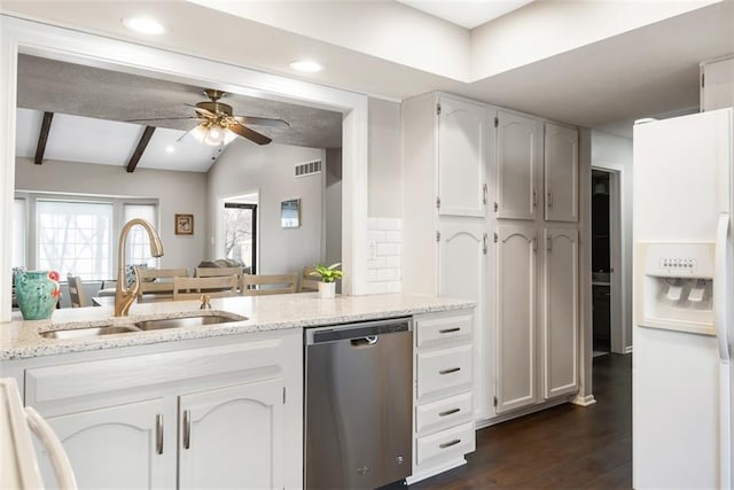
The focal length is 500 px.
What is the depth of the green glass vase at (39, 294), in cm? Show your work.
Edges: (37, 270), (37, 320)
True size: about 20.6 cm
Size in the image = 320 - 270 = 50 px
Distance from the camera = focal length * true size / size in the image = 500 * 20.6 / 50 = 206.0 cm
